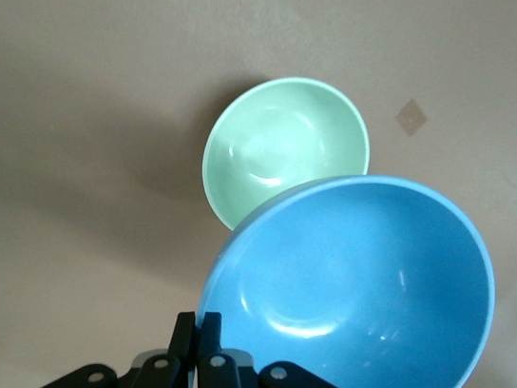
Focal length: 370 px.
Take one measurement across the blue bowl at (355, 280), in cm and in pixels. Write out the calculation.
Physical span ≈ 11.2 cm
Edge pixels: (229, 239), (489, 329)
Apparent span = √((489 − 229)² + (329 − 239)²) = 275 px
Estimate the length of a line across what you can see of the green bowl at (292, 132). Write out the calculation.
Physical span ≈ 12.3 cm
Edge pixels: (203, 174), (357, 110)
Apparent span = √((357 − 203)² + (174 − 110)²) = 167 px
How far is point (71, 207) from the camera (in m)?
0.324
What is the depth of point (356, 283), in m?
0.179
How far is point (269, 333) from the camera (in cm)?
18.2
